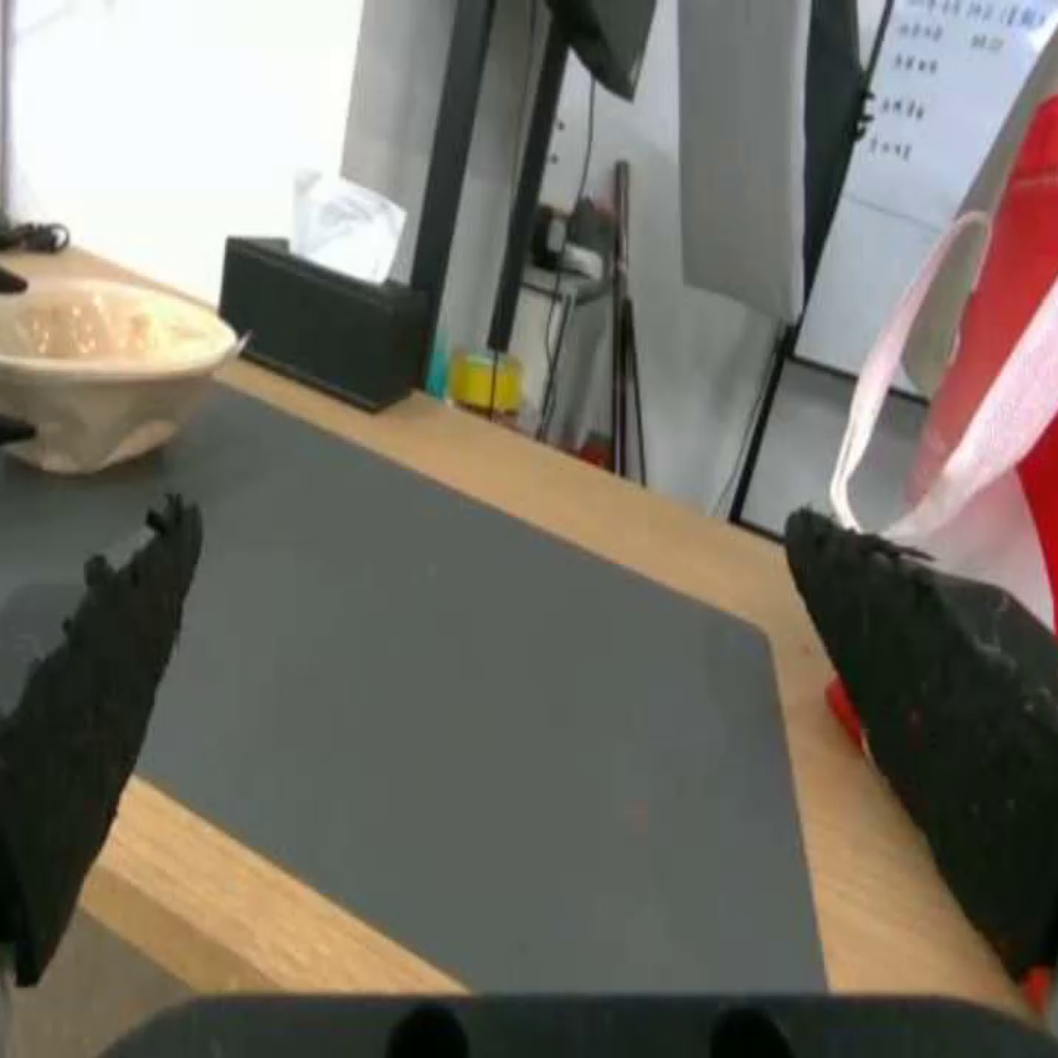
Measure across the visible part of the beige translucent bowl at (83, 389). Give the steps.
True size: about 14.3 cm
Endpoints: (83, 281), (83, 473)
Apparent size = 473 - 281 = 192 px
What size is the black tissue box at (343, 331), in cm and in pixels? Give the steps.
True size: about 24.7 cm
Endpoints: (222, 286), (425, 362)
Apparent size = sqrt((425 - 222)^2 + (362 - 286)^2) = 217 px
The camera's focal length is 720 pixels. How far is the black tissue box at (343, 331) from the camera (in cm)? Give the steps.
Depth = focal length * true size / apparent size = 720 * 24.7 / 217 = 82.0 cm
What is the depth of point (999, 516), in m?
0.29
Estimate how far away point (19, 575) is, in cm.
39.1
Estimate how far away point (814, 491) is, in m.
2.78
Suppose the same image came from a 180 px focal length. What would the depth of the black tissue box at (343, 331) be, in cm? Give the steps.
Depth = focal length * true size / apparent size = 180 * 24.7 / 217 = 20.5 cm
